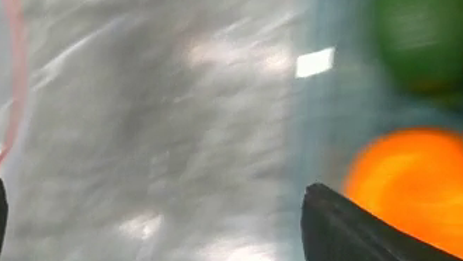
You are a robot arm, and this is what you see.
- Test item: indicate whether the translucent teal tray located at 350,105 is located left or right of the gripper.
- Right
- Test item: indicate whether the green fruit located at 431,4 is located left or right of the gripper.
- Right
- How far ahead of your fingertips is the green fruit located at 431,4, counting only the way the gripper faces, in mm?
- 137 mm
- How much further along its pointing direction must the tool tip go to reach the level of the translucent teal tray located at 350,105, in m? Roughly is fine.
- 0.15 m
